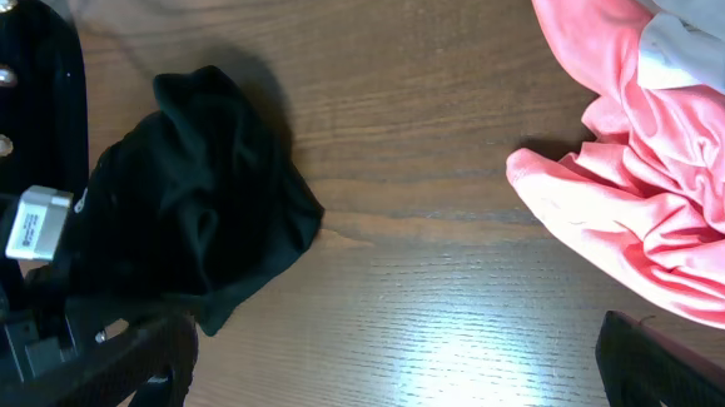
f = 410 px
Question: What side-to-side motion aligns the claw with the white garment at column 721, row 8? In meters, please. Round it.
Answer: For the white garment at column 721, row 8: 0.14 m right.

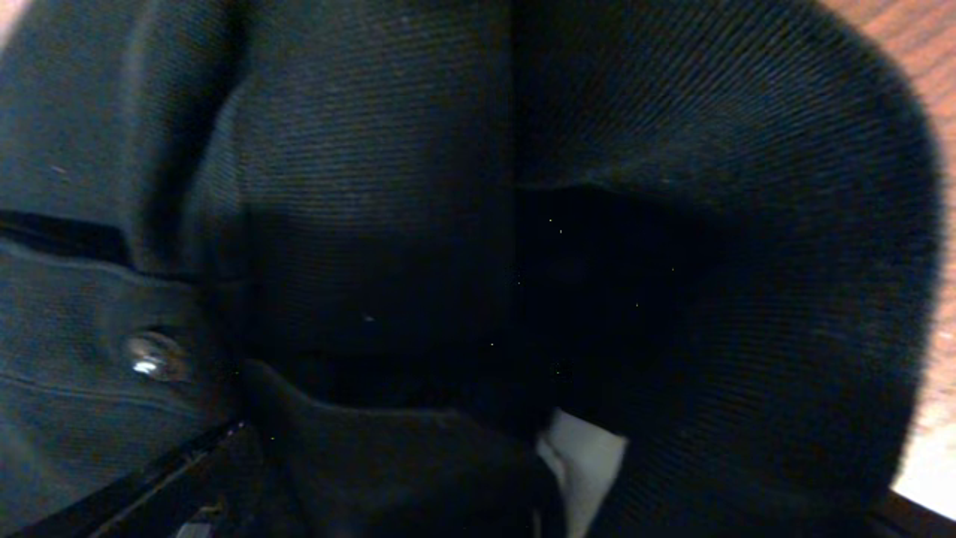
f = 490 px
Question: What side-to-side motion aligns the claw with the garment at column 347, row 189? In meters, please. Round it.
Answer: For the garment at column 347, row 189: 0.02 m left.

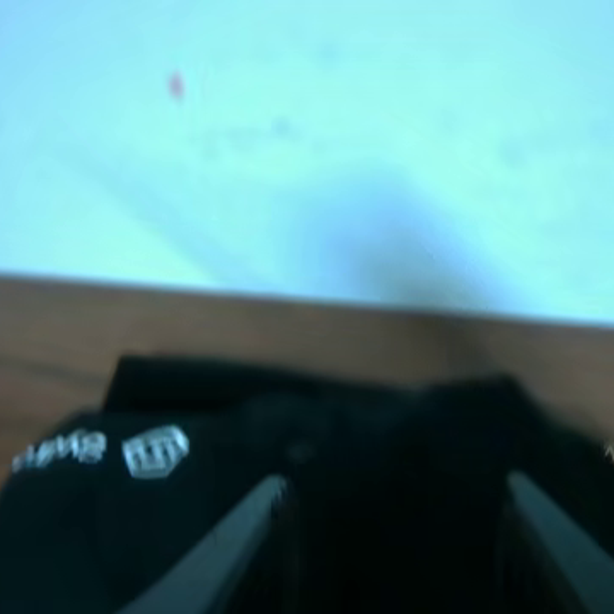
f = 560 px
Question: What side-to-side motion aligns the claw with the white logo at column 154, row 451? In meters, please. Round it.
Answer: For the white logo at column 154, row 451: 0.10 m left.

